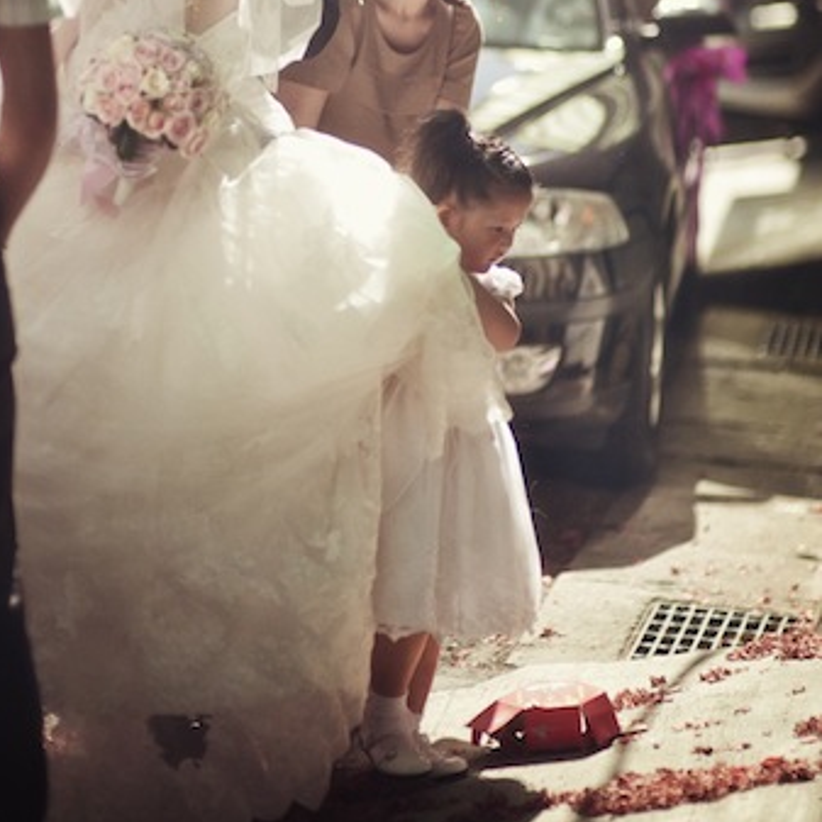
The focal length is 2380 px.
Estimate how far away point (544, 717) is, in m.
4.551
